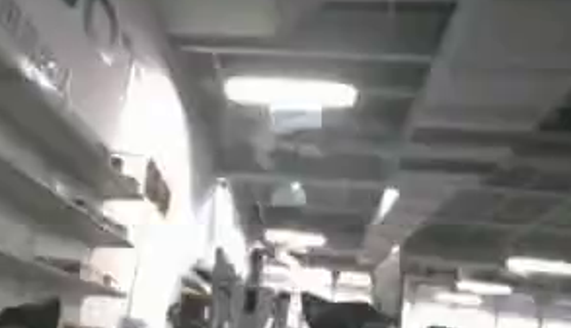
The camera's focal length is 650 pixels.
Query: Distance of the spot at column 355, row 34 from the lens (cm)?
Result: Around 587.5 cm.
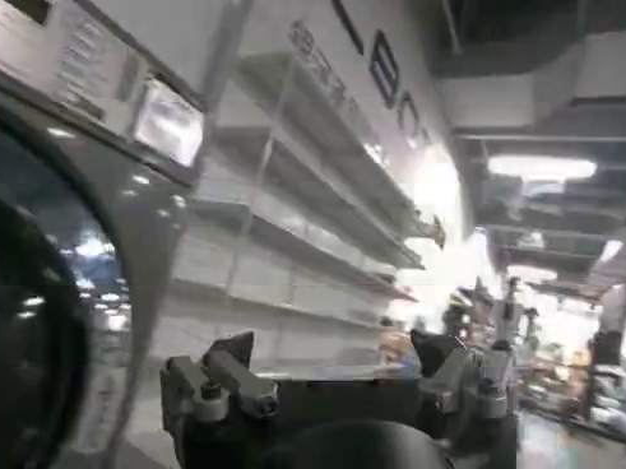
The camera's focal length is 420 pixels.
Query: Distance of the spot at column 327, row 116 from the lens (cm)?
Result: Around 205.6 cm.
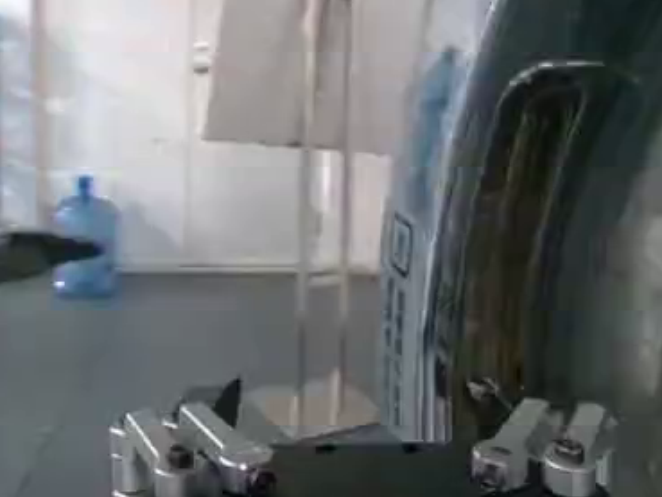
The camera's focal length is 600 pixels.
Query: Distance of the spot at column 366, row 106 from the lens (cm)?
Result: Around 129.4 cm.
